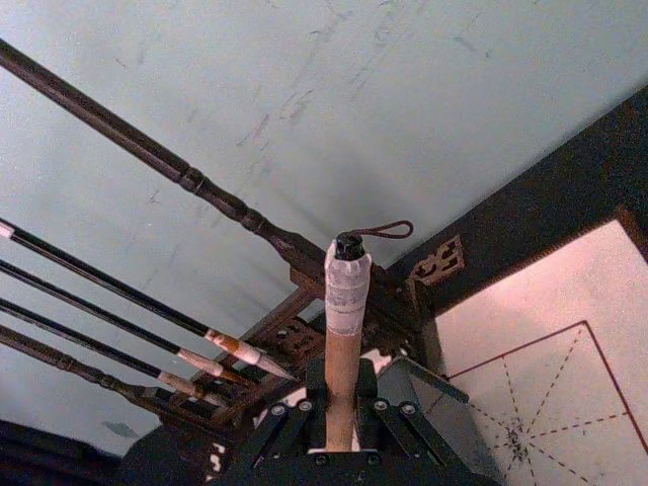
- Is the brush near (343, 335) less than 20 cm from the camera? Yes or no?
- Yes
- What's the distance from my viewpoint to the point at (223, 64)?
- 28.6 cm
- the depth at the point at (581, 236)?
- 23.8 cm
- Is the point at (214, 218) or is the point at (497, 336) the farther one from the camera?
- The point at (214, 218)
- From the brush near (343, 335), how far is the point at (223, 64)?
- 23.2 cm
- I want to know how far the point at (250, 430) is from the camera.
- 42.6 cm
